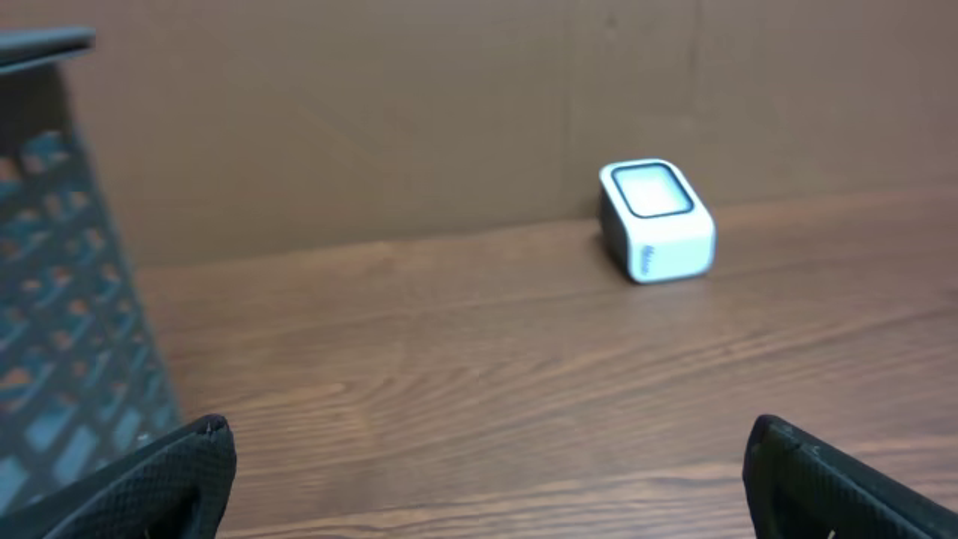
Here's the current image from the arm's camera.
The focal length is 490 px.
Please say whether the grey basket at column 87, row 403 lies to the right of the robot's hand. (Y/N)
N

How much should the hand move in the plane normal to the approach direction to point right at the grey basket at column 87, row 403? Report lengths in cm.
left by 18.4 centimetres, down by 8.3 centimetres

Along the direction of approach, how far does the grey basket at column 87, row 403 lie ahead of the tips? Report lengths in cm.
10.4 centimetres

